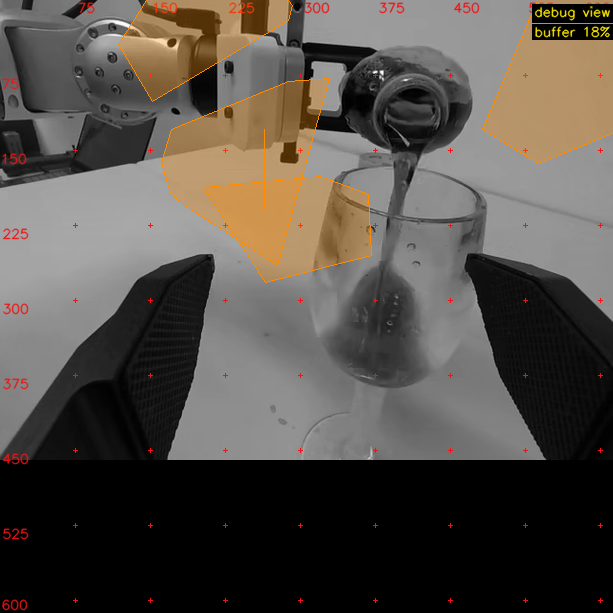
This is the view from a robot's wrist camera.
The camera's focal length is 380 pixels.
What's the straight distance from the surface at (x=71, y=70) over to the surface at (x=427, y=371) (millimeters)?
253 mm

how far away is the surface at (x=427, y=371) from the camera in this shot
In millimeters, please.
162 mm

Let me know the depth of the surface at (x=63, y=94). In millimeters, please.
227 mm

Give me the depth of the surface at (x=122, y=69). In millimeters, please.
215 mm

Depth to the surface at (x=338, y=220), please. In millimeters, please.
150 mm

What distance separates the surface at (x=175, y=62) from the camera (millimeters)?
212 mm

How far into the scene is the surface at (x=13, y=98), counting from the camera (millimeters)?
221 mm

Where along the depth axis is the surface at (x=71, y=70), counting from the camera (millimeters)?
220 mm

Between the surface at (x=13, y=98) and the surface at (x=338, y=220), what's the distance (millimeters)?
212 mm

